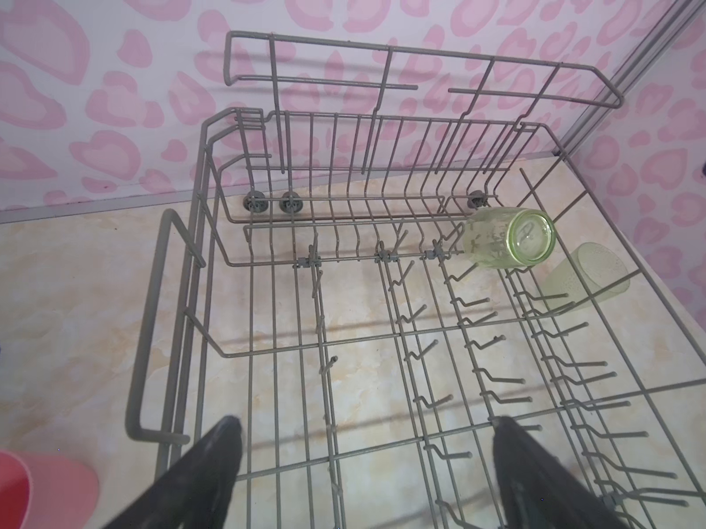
the spot at (373,284) to the spot at (251,199) dist (m) ... 0.215
the spot at (506,376) to the spot at (505,255) dist (m) ... 0.163
the spot at (360,274) to the spot at (426,85) dist (m) ... 0.307
camera range to the spot at (373,284) (m) ... 0.433
distance camera to the spot at (505,255) (m) ... 0.354
lens-to-spot at (354,486) distance (m) ... 0.315
